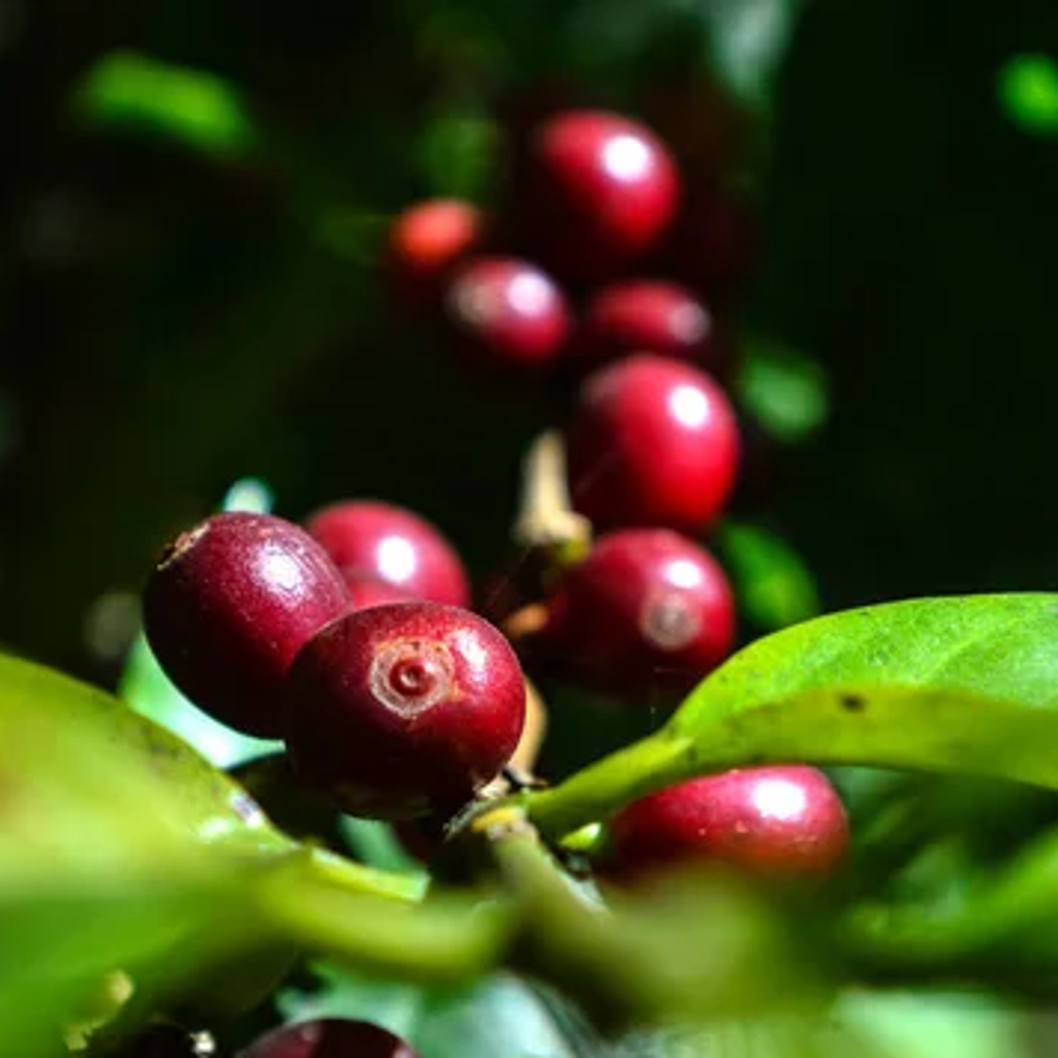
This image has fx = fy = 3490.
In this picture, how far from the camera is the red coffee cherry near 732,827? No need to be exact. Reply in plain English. Roughly 22 centimetres from the viewpoint.
